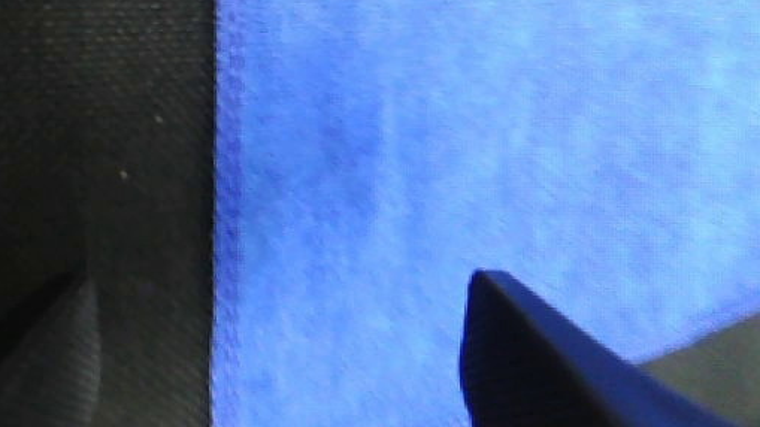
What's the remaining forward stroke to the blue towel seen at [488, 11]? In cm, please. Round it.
~6 centimeters

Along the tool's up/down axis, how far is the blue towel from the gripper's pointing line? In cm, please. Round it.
up by 4 centimeters

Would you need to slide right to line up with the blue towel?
yes

